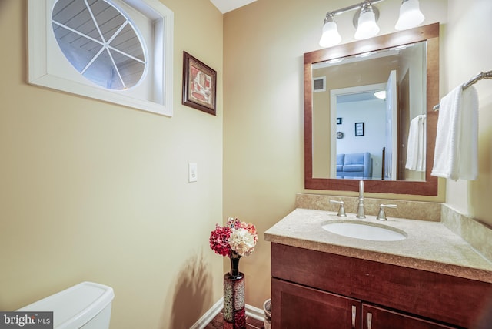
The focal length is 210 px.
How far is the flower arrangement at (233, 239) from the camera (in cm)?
132.8
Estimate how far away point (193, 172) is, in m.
1.500
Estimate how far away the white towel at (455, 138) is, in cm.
84.5
